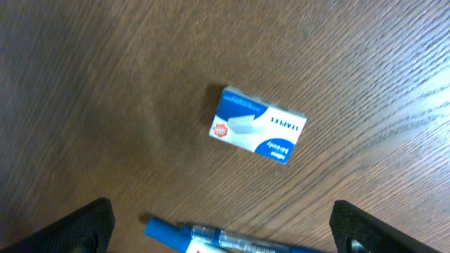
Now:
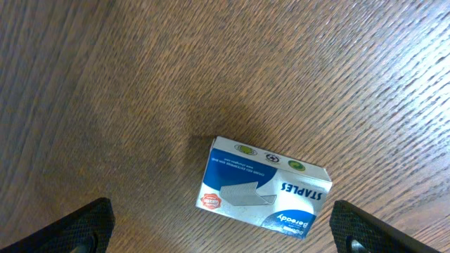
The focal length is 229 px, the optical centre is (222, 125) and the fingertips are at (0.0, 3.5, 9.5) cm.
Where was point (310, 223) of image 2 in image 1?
[290, 151]
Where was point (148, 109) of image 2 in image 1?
[179, 64]
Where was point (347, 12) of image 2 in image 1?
out of view
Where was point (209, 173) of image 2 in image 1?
[221, 107]
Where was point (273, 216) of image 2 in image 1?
[264, 143]
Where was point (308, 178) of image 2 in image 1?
[289, 114]
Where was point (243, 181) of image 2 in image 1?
[244, 114]
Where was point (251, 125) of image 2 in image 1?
[252, 78]
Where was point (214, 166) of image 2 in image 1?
[224, 102]
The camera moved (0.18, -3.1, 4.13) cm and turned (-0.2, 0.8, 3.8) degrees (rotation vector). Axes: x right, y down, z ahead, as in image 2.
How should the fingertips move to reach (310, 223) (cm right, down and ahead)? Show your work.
In image 1: (290, 151)
Lens distortion: small
Corrected for the turn = (290, 151) rotated by (0.2, -0.8, -3.8) degrees = (288, 146)
Disparity in y = 146 - 223 = -77 px
Pixels from centre = 146 - 125 = 21 px
Depth = (focal length · move down - pixels from centre · move ahead) / disparity = (229 · (-3.1) - 21 · 4.13) / (-77) = (-709.9 - 86.73) / (-77) = -796.63 / (-77) = 10.3 cm
Right of the camera = (x - centre x) · depth / focal length = (310 - 222) · 10.3 / 229 = 4.0 cm
Down from the camera = (y - centre y) · depth / focal length = (223 - 125) · 10.3 / 229 = 4.4 cm
Offset = (right, down, depth) - fingertips = (4.0, 4.4, 10.3) - (0.0, 3.5, 9.5) = (4.0, 0.9, 0.8) cm
Between the fingers? maybe
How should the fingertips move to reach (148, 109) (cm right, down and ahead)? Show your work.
In image 1: (179, 64)
Lens distortion: small
Corrected for the turn = (179, 64) rotated by (0.2, -0.8, -3.8) degrees = (172, 66)
Disparity in y = 66 - 109 = -43 px
Pixels from centre = 66 - 125 = -59 px
Depth = (focal length · move down - pixels from centre · move ahead) / disparity = (229 · (-3.1) - (-59) · 4.13) / (-43) = (-709.9 - (-243.67)) / (-43) = -466.23 / (-43) = 10.8 cm
Right of the camera = (x - centre x) · depth / focal length = (148 - 222) · 10.8 / 229 = -3.5 cm
Down from the camera = (y - centre y) · depth / focal length = (109 - 125) · 10.8 / 229 = -0.8 cm
Offset = (right, down, depth) - fingertips = (-3.5, -0.8, 10.8) - (0.0, 3.5, 9.5) = (-3.5, -4.3, 1.3) cm
Between the fingers? no
